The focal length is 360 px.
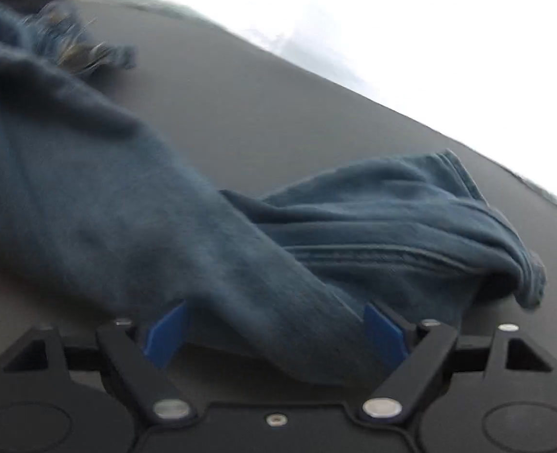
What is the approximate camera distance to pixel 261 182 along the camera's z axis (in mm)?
258

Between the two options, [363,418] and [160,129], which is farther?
[160,129]

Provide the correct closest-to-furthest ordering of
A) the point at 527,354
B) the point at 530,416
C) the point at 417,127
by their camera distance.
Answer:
the point at 530,416 → the point at 527,354 → the point at 417,127

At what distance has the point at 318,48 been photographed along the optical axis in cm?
40.3

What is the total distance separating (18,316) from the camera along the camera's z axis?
16.1 cm

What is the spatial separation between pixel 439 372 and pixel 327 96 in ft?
1.04

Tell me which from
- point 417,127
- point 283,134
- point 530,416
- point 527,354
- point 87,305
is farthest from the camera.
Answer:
point 417,127

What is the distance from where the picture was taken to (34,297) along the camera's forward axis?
165 mm

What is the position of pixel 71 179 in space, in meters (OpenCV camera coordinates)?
(-0.106, -0.024, 0.163)

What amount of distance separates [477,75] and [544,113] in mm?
113

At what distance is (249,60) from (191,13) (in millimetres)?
131

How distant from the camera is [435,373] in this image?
0.221ft

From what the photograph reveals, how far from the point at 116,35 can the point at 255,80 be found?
0.17 metres

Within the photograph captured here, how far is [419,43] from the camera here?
0.38m

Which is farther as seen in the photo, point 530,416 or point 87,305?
point 87,305

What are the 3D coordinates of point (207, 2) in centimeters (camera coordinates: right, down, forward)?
(-9.8, -30.6, 41.9)

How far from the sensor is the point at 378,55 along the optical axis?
1.372 ft

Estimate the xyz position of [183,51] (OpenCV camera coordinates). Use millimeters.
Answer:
(-100, -181, 335)

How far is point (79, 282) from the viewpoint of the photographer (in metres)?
0.15

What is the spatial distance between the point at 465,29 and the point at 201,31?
30.8cm

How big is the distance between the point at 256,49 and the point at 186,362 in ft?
1.09

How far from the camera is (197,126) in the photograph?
0.28m

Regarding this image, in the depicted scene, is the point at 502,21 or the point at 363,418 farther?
the point at 502,21
